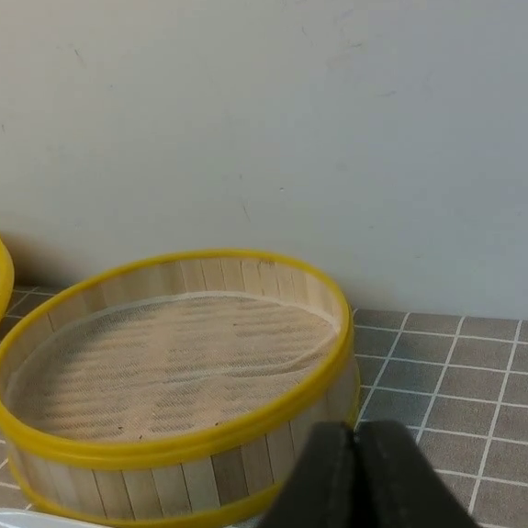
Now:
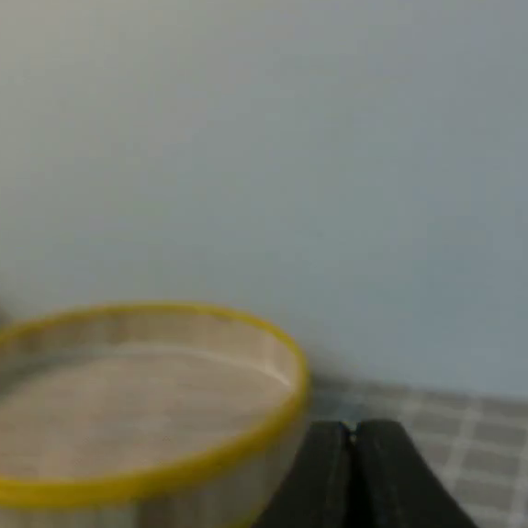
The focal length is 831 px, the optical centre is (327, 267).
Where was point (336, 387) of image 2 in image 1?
[382, 319]
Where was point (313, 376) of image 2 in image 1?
[357, 313]
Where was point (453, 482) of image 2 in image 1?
[502, 413]
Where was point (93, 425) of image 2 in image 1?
[164, 378]
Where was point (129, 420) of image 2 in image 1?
[197, 370]
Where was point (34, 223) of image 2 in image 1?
[87, 182]
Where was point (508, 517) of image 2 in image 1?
out of view
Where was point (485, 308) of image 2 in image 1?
[527, 241]
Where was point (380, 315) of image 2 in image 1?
[425, 252]
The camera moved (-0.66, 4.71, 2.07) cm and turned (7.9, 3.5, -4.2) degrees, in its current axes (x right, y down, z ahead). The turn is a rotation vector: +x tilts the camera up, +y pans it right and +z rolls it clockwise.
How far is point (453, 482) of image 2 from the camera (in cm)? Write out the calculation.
Match in image 1: (502, 413)
Lens distortion: small
With the camera's turn undone = (502, 413) rotated by (-7.9, -3.5, 4.2) degrees = (439, 544)
Parallax in y = 544 - 482 = 62 px
Pixels from centre = 544 - 267 = 277 px
Depth = (focal length * move down - pixels from centre * move ahead) / parallax = (831 * 4.71 - 277 * 2.07) / 62 = (3914.01 - 573.39) / 62 = 3340.62 / 62 = 53.9 cm
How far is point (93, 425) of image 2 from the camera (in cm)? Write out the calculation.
Match in image 1: (164, 378)
Lens distortion: small
With the camera's turn undone = (164, 378) rotated by (-7.9, -3.5, 4.2) degrees = (93, 485)
Parallax in y = 485 - 425 = 60 px
Pixels from centre = 485 - 267 = 218 px
Depth = (focal length * move down - pixels from centre * move ahead) / parallax = (831 * 4.71 - 218 * 2.07) / 60 = (3914.01 - 451.26) / 60 = 3462.75 / 60 = 57.7 cm
